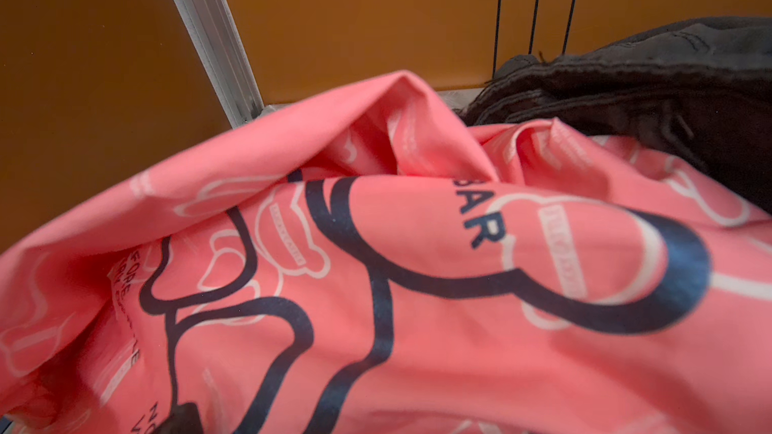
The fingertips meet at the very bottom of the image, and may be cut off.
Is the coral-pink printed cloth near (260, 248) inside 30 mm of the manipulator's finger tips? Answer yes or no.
No
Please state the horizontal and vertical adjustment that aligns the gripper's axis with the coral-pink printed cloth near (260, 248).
Left 33 mm, then up 34 mm
